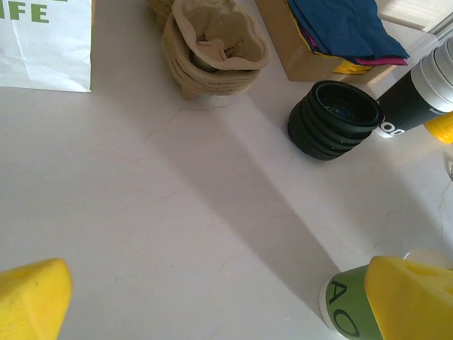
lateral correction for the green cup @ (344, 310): 0.121 m right
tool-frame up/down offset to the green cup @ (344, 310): 0.171 m down
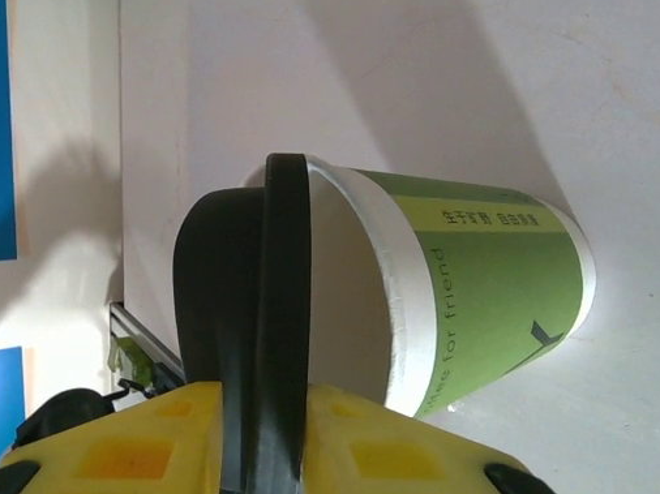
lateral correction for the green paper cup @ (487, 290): 0.057 m right
